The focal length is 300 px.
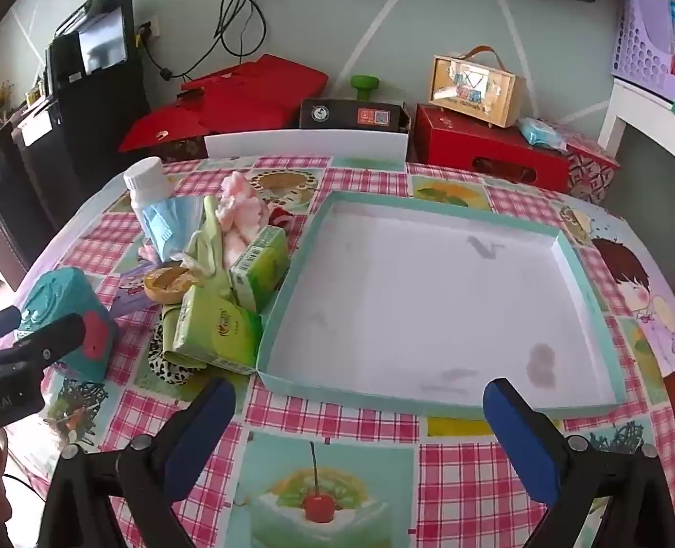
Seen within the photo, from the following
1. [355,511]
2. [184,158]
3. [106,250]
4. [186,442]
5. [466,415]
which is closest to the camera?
[186,442]

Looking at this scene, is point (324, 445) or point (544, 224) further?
point (544, 224)

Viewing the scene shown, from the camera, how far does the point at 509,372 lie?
0.198 meters

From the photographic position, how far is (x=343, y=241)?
313mm

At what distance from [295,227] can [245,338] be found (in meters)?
0.168

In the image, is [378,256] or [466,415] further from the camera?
[378,256]

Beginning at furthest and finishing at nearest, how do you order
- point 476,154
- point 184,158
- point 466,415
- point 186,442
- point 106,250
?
point 184,158 → point 476,154 → point 106,250 → point 466,415 → point 186,442

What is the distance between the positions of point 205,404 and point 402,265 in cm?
23.5

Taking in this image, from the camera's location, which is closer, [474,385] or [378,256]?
[474,385]

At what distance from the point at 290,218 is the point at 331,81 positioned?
585 mm

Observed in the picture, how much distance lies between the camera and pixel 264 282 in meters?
0.241

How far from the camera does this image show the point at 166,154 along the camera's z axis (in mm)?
688

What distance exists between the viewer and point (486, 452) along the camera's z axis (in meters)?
0.158

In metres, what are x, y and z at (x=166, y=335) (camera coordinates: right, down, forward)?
(-0.121, 0.041, 0.184)

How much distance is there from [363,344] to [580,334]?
0.712 ft

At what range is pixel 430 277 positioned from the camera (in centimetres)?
27.4

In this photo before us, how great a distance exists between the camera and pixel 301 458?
16.6 cm

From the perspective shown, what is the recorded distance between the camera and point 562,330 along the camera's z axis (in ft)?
0.726

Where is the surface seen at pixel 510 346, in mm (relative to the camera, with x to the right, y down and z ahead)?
(144, 60, 214)

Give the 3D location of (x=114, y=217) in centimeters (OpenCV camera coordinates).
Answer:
(-36.4, -9.7, 38.2)

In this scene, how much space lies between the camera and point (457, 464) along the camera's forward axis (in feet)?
0.507

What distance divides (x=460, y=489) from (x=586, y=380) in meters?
0.153

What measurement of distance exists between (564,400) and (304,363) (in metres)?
0.214
